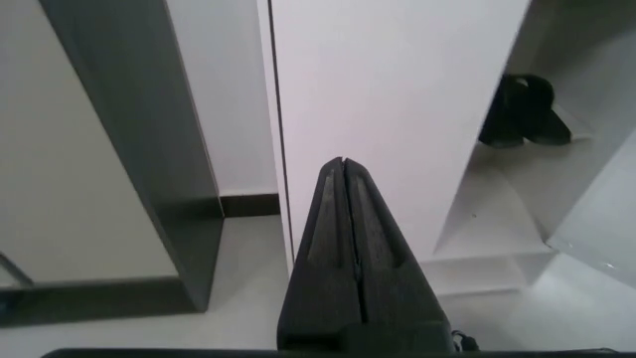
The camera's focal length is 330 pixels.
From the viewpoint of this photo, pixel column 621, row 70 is forty-four centimetres away.
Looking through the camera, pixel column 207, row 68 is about fifty-seven centimetres away.
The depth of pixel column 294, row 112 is thirty-four centimetres.
